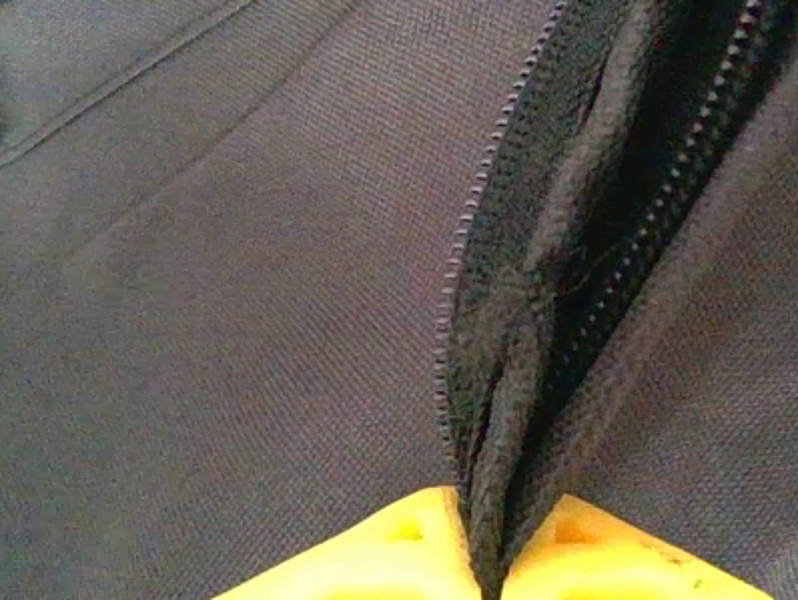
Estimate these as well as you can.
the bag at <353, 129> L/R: left
